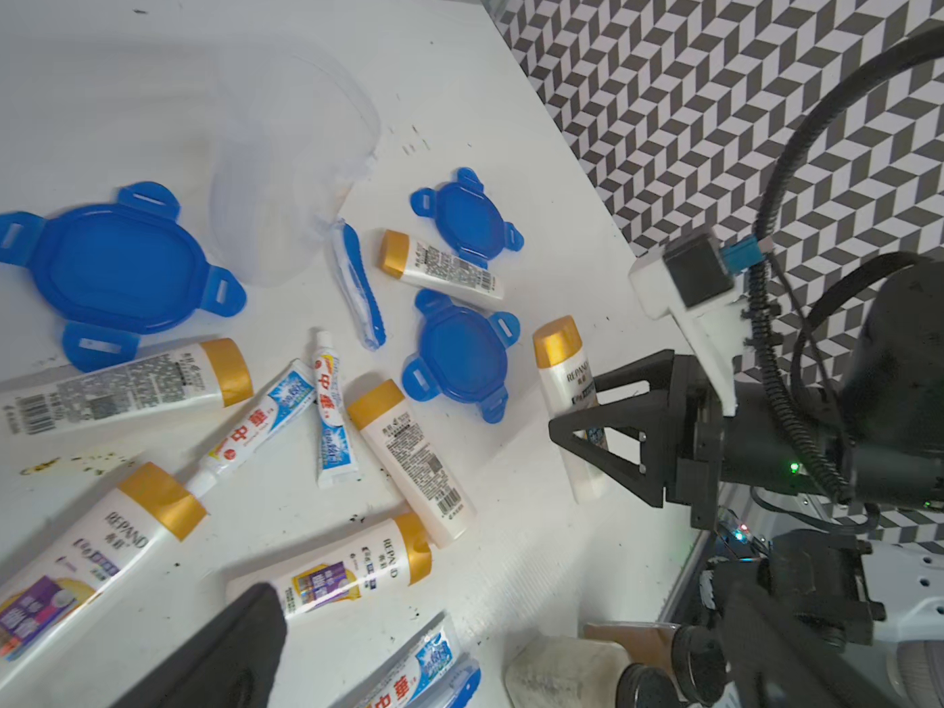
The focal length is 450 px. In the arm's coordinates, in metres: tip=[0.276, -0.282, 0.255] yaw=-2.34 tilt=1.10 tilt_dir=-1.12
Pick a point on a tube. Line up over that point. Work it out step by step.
Tube: at (382, 419)
Where the gripper would land: (258, 611)
Error right in the image ≈ 0.056 m
Error up in the image ≈ 0.114 m
Image right, in the arm's axes = (cos(yaw), sin(yaw)) = (cos(-2.34), sin(-2.34)) = (-0.696, -0.718)
Image up, in the arm's axes = (-sin(yaw), cos(yaw)) = (0.718, -0.696)
Move = error right × image right + error up × image up = 0.056 × (-0.696, -0.718) + 0.114 × (0.718, -0.696) = (0.043, -0.120) m
Target = tip + move = (0.276, -0.282) + (0.043, -0.120) = (0.319, -0.402) m
Distance to move = √(0.043² + (-0.120)²) = 0.127 m
Lined up before the move (within 0.02 m)? 0.127 ≥ 0.02, so no
